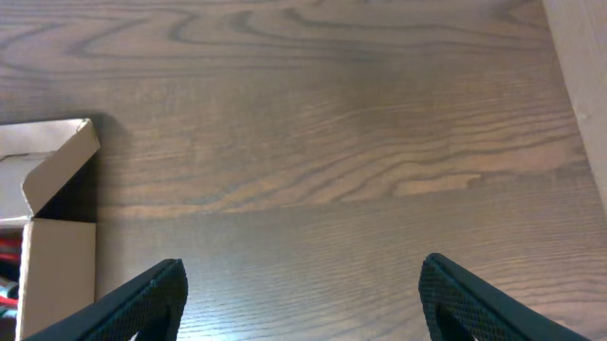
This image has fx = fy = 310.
* **the spot at pixel <376, 128> distance from lens (mm):** 415
* **depth at the spot at pixel <483, 300> (mm):** 64
* **distance from camera to the spot at pixel <73, 126> (mm):** 375
* **distance camera to the spot at pixel <558, 48> (mm):** 445
